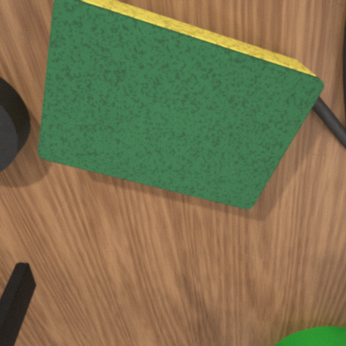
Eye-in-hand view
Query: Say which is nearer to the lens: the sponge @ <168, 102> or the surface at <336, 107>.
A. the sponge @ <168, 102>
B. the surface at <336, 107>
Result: A
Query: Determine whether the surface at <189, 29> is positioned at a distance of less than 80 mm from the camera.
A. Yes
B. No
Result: B
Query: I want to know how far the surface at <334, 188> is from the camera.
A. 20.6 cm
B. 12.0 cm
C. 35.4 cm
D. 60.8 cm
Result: A
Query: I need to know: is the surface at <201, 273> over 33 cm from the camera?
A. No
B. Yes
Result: A
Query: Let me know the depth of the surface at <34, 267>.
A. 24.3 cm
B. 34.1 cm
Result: A
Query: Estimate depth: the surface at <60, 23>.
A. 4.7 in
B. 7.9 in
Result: A
